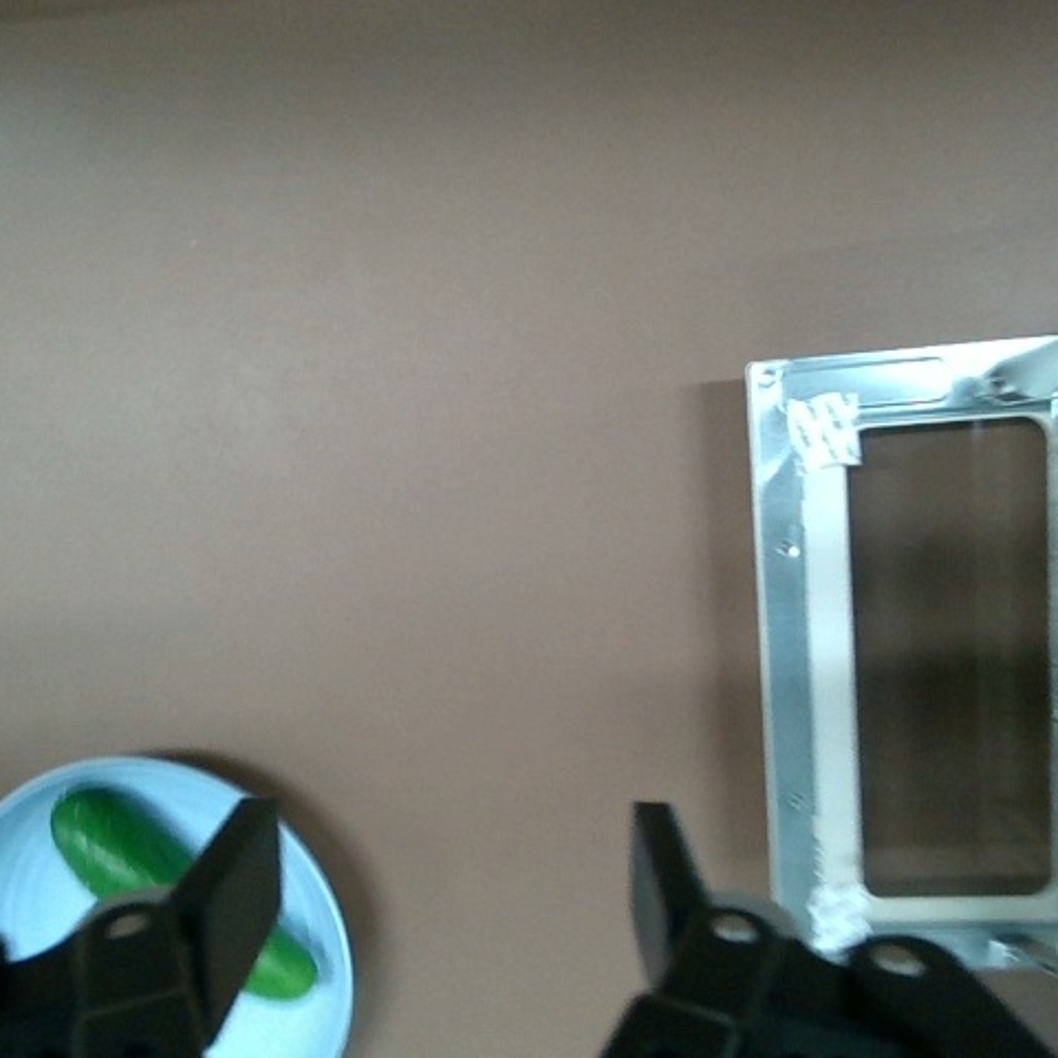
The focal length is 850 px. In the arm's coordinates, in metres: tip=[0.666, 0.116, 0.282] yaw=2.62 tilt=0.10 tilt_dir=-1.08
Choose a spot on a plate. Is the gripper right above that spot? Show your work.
Plate: pixel (16, 891)
Going straight down, the gripper lands at: (556, 592)
Gap right in the picture ≈ -0.301 m
Gap up in the picture ≈ -0.161 m
Picture right, in the arm's axes = (cos(yaw), sin(yaw)) = (cos(2.62), sin(2.62)) = (-0.867, 0.498)
Picture up, in the arm's axes = (-sin(yaw), cos(yaw)) = (-0.498, -0.867)
Move = gap right · picture right + gap up · picture up = -0.301 · (-0.867, 0.498) + (-0.161) · (-0.498, -0.867) = (0.341, -0.010) m
Target = tip + move = (0.666, 0.116) + (0.341, -0.010) = (1.007, 0.106) m
Distance to move = √(0.341² + (-0.010)²) = 0.341 m
Lined up (within 0.02 m)? 0.341 ≥ 0.02, so no
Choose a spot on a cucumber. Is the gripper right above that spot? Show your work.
Cucumber: pixel (109, 838)
Going straight down, the gripper lands at: (556, 592)
Gap right in the picture ≈ -0.229 m
Gap up in the picture ≈ -0.119 m
Picture right, in the arm's axes = (cos(yaw), sin(yaw)) = (cos(2.62), sin(2.62)) = (-0.867, 0.498)
Picture up, in the arm's axes = (-sin(yaw), cos(yaw)) = (-0.498, -0.867)
Move = gap right · picture right + gap up · picture up = -0.229 · (-0.867, 0.498) + (-0.119) · (-0.498, -0.867) = (0.258, -0.011) m
Target = tip + move = (0.666, 0.116) + (0.258, -0.011) = (0.924, 0.105) m
Distance to move = √(0.258² + (-0.011)²) = 0.258 m
Lined up (within 0.02 m)? 0.258 ≥ 0.02, so no
